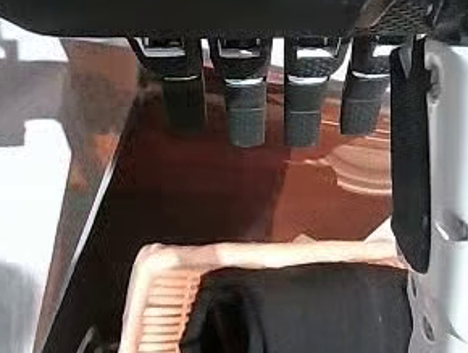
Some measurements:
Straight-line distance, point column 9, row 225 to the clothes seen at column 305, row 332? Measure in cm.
Roughly 35.1 cm.
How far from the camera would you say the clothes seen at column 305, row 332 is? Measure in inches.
Roughly 9.7 in.
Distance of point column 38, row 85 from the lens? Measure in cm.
Roughly 50.5 cm.
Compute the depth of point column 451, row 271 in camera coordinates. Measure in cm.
Roughly 7.0 cm.
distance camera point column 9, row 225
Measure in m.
Roughly 0.501 m.
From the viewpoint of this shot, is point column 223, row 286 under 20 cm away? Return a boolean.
False
